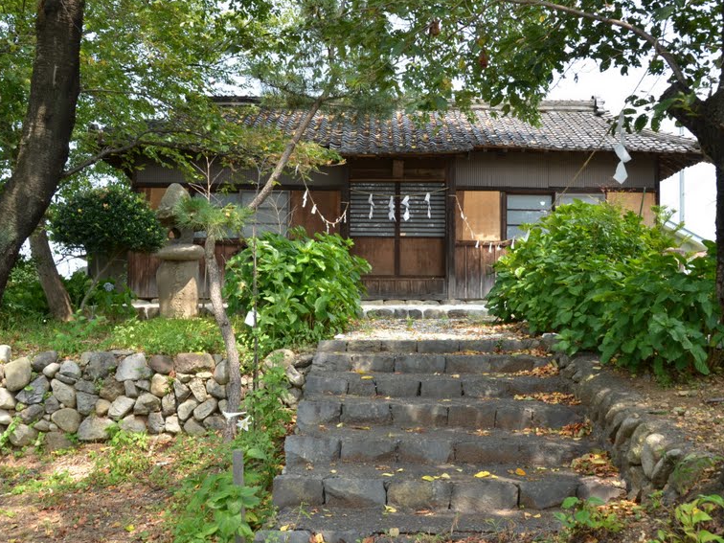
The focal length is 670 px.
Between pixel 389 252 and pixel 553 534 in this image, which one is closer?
pixel 553 534

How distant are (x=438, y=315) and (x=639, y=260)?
4115 millimetres

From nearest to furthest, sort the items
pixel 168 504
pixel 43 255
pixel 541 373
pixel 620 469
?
pixel 620 469, pixel 168 504, pixel 541 373, pixel 43 255

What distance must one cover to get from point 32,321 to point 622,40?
6679mm

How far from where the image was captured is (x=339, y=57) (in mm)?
5677

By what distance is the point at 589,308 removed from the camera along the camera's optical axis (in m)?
5.62

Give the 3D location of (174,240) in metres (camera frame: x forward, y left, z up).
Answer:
(8.08, 2.21, 0.36)

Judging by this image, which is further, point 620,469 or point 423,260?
point 423,260

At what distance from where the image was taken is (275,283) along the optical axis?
6392mm

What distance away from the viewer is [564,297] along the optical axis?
19.6 feet

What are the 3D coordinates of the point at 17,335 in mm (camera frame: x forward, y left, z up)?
(7002, 3485, -655)

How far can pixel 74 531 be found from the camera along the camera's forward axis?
4.58 meters

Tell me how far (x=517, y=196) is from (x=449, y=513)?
897 centimetres

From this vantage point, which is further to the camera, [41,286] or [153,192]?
[153,192]

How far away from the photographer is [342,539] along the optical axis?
3710 millimetres

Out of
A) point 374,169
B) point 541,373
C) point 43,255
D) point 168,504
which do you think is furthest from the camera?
point 374,169

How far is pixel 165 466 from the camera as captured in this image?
5660mm

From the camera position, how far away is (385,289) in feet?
39.6

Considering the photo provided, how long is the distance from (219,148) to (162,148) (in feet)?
3.65

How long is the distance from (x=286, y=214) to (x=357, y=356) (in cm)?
626

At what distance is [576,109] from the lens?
13.9 metres

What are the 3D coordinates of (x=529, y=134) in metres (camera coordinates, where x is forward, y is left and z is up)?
(12.05, -3.06, 2.50)

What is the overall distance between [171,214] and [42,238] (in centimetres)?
174
